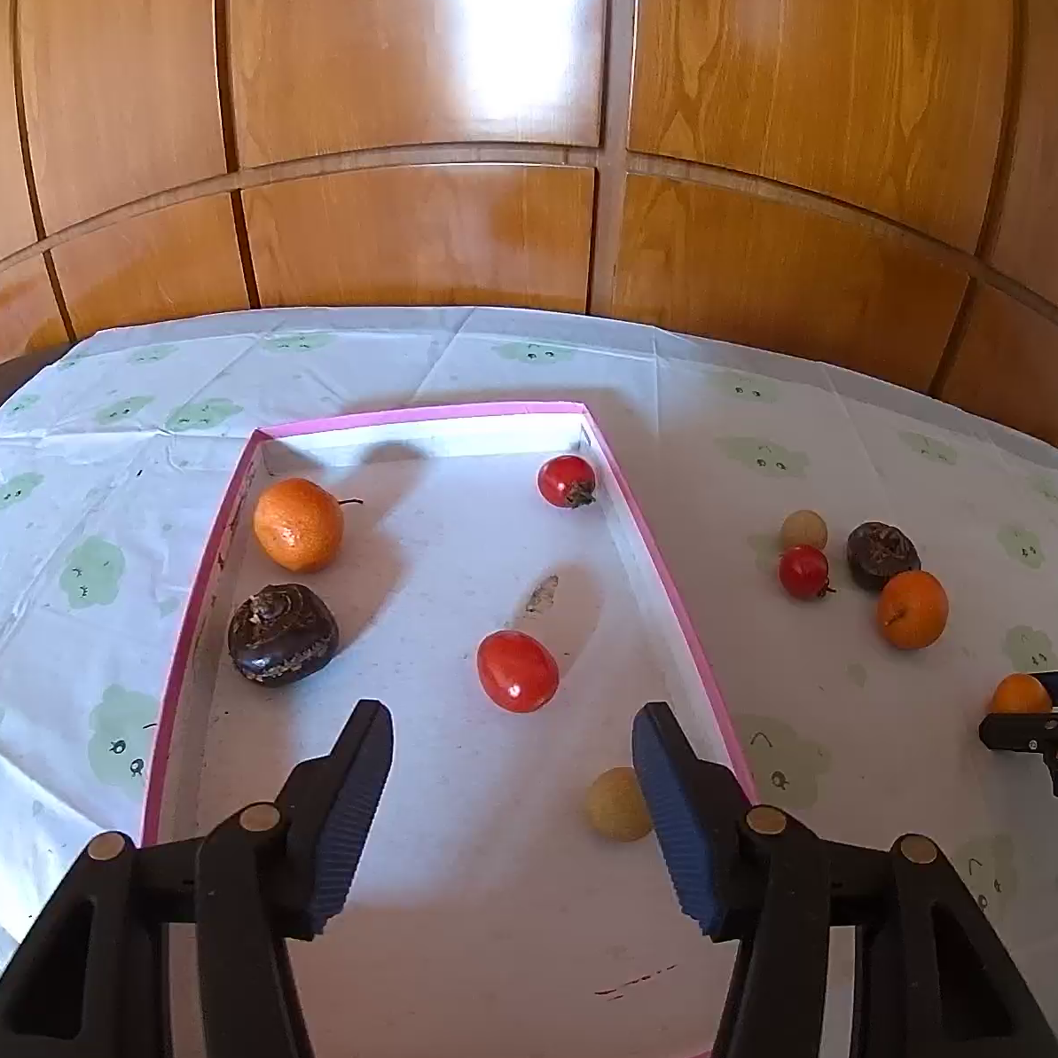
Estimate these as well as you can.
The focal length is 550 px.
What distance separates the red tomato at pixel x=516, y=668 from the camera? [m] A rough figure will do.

I'd say 0.18 m.

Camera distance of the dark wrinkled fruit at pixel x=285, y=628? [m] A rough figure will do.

It's 0.19 m away.

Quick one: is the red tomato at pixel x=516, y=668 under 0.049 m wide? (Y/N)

Y.

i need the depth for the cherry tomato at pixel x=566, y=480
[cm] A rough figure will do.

Somewhere near 26 cm.

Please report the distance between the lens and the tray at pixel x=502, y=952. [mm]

136 mm.

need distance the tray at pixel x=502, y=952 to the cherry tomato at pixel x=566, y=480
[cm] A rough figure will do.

It's about 20 cm.

